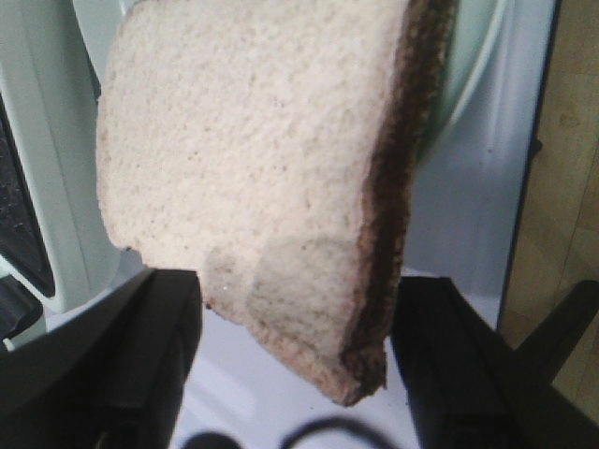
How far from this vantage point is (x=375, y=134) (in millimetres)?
101

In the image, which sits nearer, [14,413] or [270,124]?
[14,413]

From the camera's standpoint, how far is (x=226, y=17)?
13.4 centimetres

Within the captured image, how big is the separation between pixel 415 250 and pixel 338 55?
7.0 centimetres

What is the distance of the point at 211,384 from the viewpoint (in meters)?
0.281

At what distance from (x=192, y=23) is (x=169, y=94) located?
24 mm

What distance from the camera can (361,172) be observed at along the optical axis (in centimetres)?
10.3

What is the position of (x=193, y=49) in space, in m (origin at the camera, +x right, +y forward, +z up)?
(-0.034, 0.145, 0.049)

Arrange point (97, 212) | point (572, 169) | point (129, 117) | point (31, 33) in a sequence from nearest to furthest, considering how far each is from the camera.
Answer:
1. point (129, 117)
2. point (31, 33)
3. point (97, 212)
4. point (572, 169)

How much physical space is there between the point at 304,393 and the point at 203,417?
12.2 centimetres

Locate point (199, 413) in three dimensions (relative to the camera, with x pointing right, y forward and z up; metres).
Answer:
(-0.067, 0.307, -0.140)

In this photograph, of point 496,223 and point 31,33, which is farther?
point 31,33

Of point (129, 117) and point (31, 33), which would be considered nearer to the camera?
point (129, 117)

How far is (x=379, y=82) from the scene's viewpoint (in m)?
0.099

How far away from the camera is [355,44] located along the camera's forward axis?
0.103 metres

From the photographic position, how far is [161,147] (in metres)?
0.159

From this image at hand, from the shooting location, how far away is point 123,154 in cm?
17.7

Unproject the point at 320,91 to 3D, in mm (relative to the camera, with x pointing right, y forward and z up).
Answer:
(5, 110, 27)

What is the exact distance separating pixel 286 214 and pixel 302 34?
0.148 ft

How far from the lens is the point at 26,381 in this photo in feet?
0.223

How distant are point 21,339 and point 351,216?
0.253 metres

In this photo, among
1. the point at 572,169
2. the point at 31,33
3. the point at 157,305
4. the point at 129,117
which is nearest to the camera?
the point at 157,305
